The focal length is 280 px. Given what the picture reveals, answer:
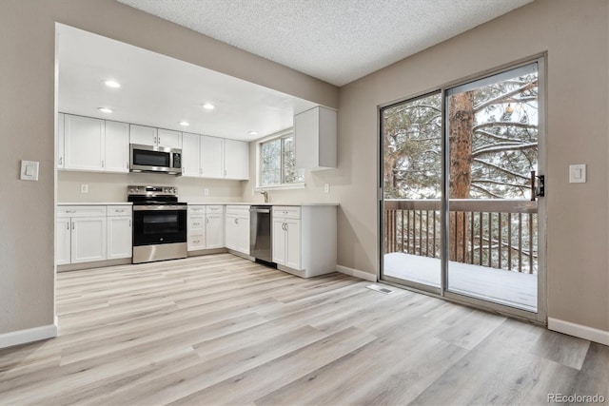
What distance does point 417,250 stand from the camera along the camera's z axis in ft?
14.3

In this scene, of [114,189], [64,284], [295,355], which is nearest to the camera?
[295,355]

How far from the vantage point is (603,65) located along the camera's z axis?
1.84 metres

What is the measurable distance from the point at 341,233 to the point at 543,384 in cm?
250

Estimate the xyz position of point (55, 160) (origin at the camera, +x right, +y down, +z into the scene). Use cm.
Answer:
(-174, -30, 195)

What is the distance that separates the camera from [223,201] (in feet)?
19.0

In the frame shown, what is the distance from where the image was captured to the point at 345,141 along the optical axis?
12.1ft

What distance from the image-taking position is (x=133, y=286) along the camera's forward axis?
3.05 metres

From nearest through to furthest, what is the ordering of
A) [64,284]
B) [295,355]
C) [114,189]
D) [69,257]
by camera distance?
[295,355]
[64,284]
[69,257]
[114,189]

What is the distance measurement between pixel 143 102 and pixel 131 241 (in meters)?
2.02

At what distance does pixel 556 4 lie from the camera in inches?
79.8

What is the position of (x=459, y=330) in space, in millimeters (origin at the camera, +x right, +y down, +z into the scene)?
(1115, 920, 2016)

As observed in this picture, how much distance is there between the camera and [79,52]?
2.38 meters

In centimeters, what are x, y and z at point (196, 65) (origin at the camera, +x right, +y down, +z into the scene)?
(-100, -127, 257)

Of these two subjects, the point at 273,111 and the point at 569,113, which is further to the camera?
the point at 273,111

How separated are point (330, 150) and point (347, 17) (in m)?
1.62

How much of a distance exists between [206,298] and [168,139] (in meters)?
3.31

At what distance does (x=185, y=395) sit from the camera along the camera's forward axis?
131 cm

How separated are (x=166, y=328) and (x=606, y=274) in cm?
300

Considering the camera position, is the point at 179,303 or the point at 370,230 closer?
the point at 179,303

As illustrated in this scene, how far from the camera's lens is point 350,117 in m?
3.62

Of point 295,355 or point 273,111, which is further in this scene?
point 273,111

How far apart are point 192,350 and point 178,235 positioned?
10.5ft
